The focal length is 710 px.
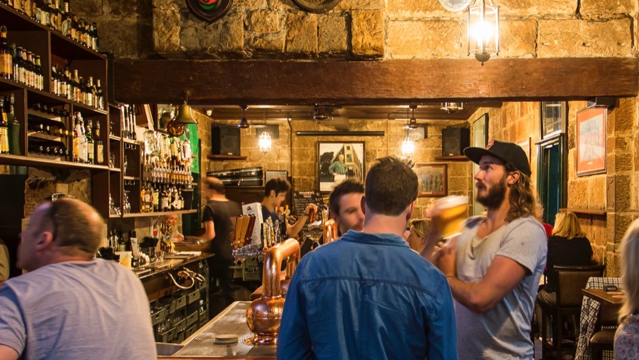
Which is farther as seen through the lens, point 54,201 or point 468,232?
point 468,232

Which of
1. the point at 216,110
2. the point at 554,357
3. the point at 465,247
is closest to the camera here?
the point at 465,247

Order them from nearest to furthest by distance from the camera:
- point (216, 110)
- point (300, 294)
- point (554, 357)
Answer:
point (300, 294) → point (554, 357) → point (216, 110)

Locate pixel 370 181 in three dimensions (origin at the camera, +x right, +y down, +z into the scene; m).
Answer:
(0.16, 0.01, 2.09)

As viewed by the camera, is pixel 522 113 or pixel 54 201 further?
pixel 522 113

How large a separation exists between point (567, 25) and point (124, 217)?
440cm

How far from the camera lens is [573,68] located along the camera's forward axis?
5.58 meters

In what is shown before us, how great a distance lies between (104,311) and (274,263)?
3.44ft

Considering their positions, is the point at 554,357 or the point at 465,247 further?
the point at 554,357

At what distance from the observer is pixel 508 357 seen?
237cm

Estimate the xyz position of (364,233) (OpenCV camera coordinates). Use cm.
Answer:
(14, 16, 205)

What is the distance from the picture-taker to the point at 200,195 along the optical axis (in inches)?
458

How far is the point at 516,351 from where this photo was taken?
2384mm

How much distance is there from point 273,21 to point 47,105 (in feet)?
5.75

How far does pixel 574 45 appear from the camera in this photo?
5.66 m

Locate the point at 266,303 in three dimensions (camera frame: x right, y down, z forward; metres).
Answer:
(-0.20, 0.50, 2.90)

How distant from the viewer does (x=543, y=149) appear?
29.2 feet

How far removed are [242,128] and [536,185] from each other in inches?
194

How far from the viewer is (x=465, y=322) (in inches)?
97.5

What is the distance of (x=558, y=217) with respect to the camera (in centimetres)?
644

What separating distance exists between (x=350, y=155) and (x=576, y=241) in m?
8.02

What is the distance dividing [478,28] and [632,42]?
1.39 meters

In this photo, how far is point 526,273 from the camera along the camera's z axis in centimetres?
239
